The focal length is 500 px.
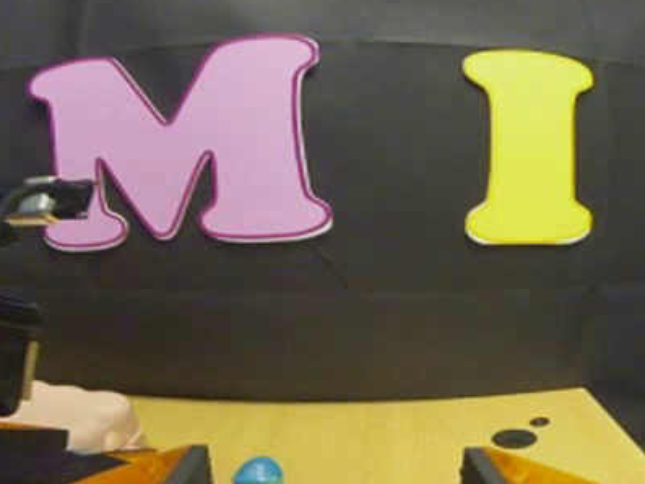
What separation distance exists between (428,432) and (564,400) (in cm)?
21.4

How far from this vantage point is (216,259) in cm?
57.6

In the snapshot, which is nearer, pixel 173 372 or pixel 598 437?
pixel 598 437

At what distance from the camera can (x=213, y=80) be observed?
0.511 m

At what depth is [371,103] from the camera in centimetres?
51.6

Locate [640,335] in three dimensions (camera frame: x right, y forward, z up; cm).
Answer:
(46.0, 58.3, -13.9)

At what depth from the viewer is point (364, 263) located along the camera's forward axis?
0.571 metres

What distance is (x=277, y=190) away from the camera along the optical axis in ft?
1.793

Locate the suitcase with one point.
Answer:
(78, 418)

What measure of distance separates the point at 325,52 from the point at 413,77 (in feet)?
0.327

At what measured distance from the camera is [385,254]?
0.566 m

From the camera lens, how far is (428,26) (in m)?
0.491

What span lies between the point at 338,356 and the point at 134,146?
1.271 ft

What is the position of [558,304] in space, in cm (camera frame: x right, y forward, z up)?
(30.3, 57.6, -8.5)

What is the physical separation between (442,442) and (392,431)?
0.067 meters

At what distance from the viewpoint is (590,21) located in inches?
18.68
